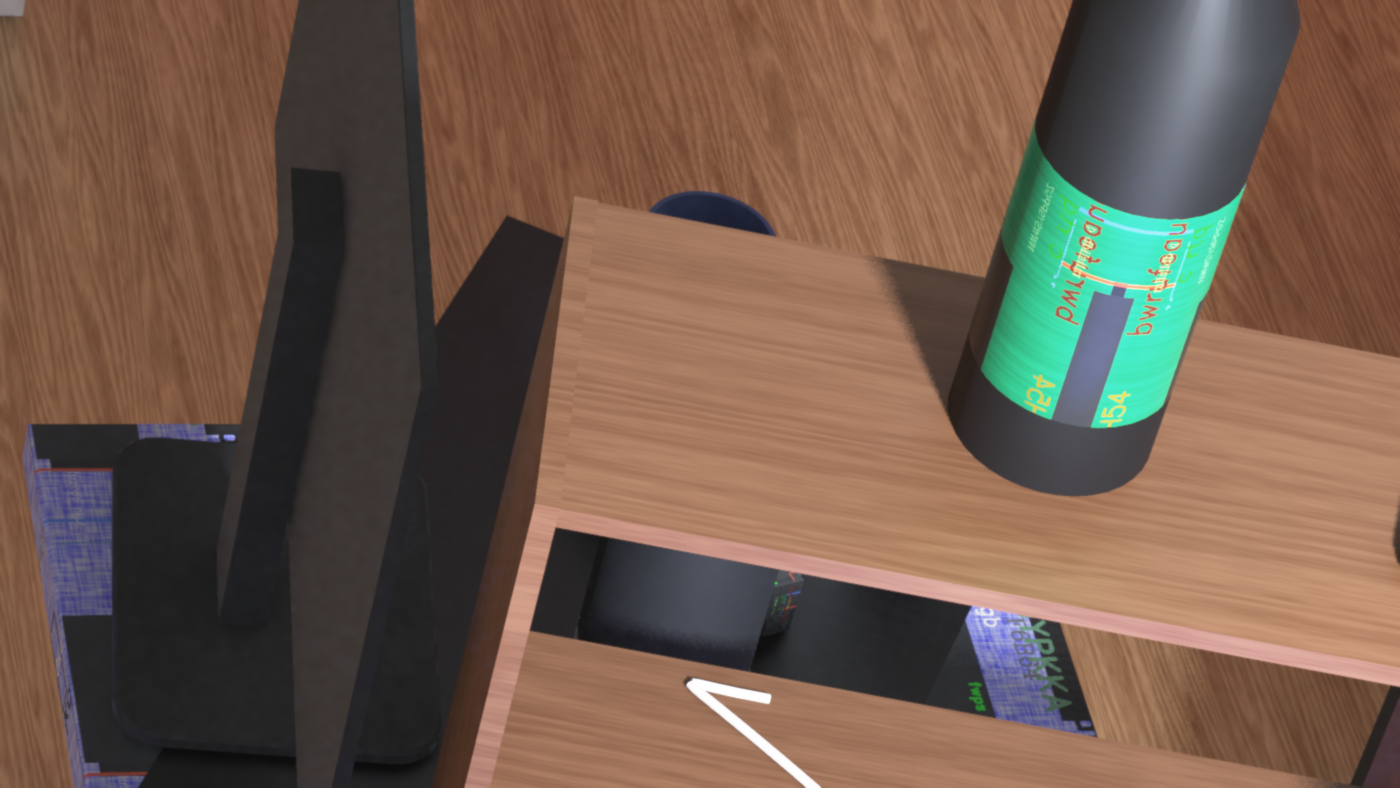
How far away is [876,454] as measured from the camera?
224.8 centimetres

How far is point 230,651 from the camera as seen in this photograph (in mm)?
2823

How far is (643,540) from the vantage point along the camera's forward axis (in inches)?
86.47

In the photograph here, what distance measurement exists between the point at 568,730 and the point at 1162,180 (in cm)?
47.2

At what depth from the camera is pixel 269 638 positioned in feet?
9.300

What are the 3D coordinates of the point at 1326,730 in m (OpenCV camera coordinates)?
(0.480, 0.258, 4.179)

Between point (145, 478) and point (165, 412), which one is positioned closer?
point (145, 478)

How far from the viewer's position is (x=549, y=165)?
14.701 ft

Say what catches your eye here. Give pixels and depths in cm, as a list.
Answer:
- monitor [315,458]: 271.0 cm

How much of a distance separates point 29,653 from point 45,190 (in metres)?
0.508

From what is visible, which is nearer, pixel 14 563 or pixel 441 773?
pixel 441 773

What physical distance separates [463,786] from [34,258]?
203.2cm

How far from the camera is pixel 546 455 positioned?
2.208 m

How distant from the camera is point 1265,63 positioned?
2.106 meters

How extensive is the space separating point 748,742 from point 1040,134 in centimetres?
42.6

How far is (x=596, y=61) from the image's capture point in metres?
4.590

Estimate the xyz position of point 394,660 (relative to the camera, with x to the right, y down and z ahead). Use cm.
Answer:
(-15.9, 13.9, 284.1)

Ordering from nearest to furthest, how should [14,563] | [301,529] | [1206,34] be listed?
[1206,34], [301,529], [14,563]
